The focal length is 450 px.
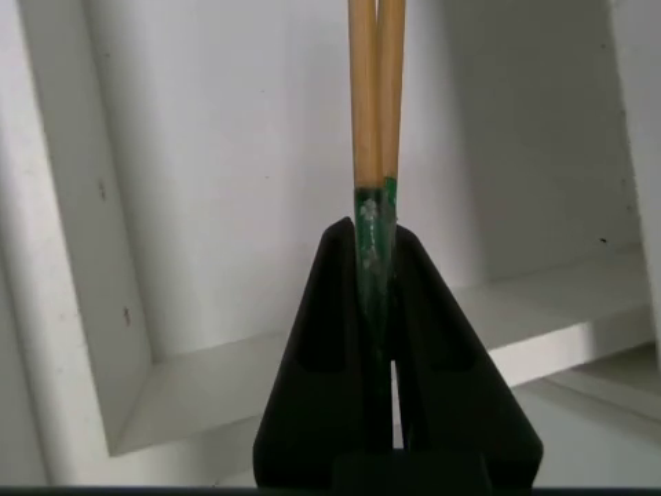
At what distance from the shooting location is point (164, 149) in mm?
277

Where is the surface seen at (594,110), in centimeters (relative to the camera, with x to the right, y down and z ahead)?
(21.0, -10.9, 35.1)

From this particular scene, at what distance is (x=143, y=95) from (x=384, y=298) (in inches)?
9.62

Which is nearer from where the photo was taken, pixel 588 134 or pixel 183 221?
pixel 183 221

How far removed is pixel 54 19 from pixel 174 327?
0.562ft

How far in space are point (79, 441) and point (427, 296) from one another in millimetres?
132

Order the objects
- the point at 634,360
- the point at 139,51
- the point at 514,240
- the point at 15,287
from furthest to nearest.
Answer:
the point at 514,240
the point at 139,51
the point at 634,360
the point at 15,287

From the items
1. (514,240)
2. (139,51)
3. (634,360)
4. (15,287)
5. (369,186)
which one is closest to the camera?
(369,186)

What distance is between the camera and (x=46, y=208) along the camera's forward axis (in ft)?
0.50

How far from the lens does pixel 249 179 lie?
292mm

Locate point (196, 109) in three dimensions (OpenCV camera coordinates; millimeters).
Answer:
(-85, -87, 283)

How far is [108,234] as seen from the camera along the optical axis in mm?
223

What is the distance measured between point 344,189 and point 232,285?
0.10 meters

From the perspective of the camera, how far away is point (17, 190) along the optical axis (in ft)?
0.48

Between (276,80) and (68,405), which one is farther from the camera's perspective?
(276,80)

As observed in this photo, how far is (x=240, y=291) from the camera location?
0.950 feet

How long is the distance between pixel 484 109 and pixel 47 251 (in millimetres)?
295

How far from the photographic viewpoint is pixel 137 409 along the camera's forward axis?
0.20 m

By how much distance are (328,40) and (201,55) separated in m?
0.09

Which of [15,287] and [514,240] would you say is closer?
[15,287]

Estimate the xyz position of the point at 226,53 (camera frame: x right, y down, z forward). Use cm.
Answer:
(-6.7, -12.6, 28.9)

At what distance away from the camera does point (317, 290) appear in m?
0.10

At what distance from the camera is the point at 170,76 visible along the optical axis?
0.28m
